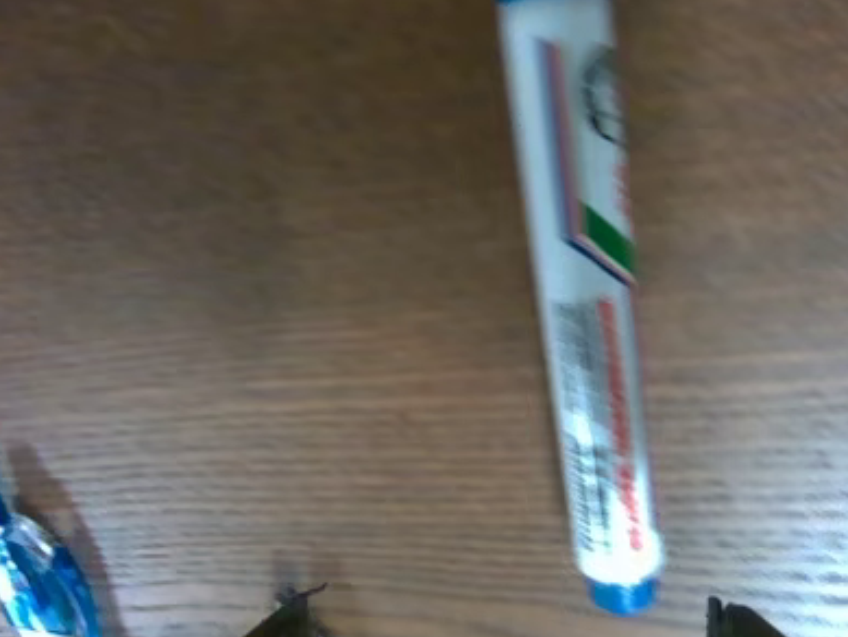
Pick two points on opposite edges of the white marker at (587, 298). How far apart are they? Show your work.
Physical size ≈ 1.5 cm
Edge pixels: (538, 305), (633, 293)
Size in pixels = √((633 − 538)² + (305 − 293)²) = 96 px
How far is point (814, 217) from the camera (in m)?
0.12
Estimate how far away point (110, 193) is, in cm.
13.1
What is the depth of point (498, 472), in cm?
13.8
